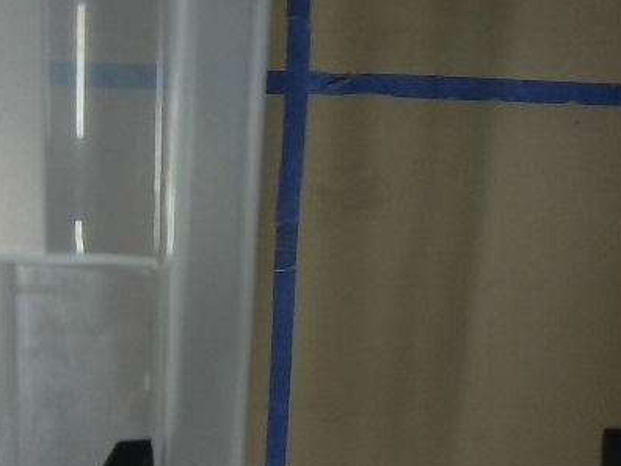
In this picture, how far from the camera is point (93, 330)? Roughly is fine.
13 inches

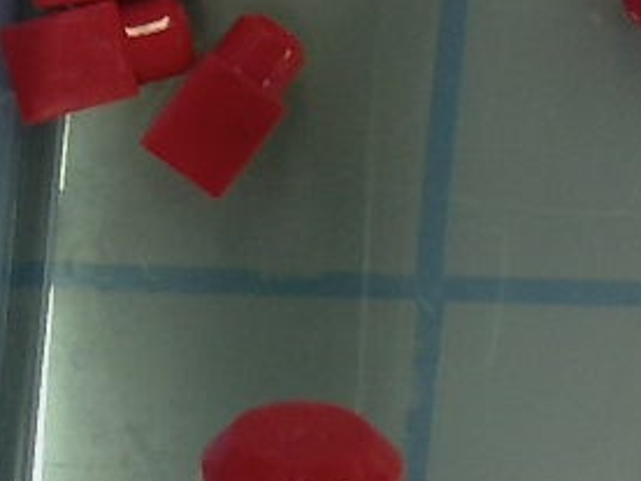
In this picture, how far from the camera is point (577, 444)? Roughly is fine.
17 inches

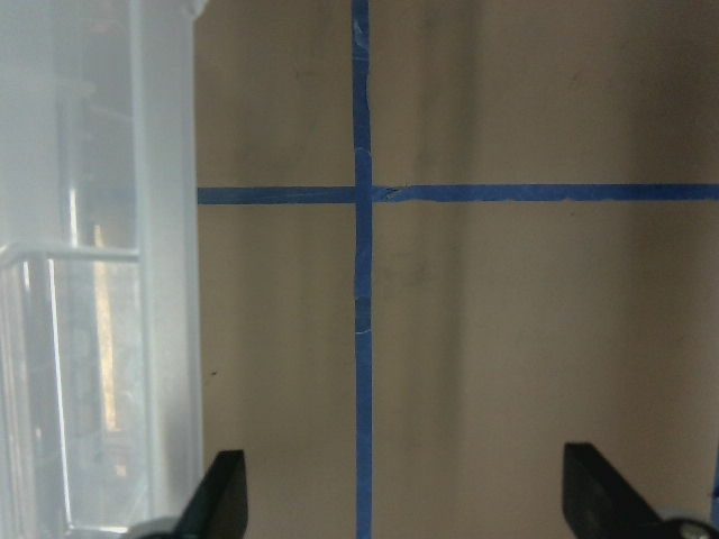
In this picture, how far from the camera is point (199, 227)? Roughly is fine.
12 inches

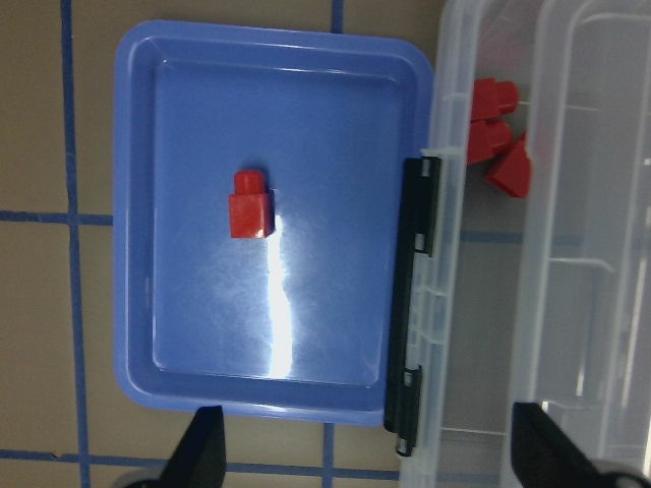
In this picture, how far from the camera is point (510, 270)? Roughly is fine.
17 inches

